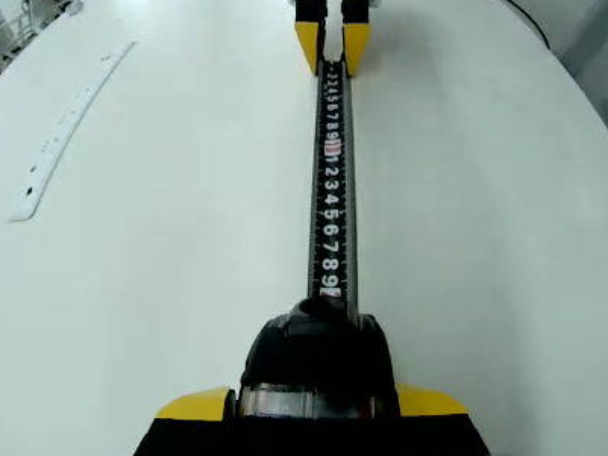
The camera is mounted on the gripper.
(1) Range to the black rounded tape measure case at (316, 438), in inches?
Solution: The camera is 3 inches from the black rounded tape measure case at (316, 438).
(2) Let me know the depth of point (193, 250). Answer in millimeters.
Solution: About 189 millimeters from the camera.
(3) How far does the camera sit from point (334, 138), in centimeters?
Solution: I'd say 21 centimeters.
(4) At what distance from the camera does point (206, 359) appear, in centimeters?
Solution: 16 centimeters.
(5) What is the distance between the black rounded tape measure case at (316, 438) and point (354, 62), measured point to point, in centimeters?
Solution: My estimate is 26 centimeters.
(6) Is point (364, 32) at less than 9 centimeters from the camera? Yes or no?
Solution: no
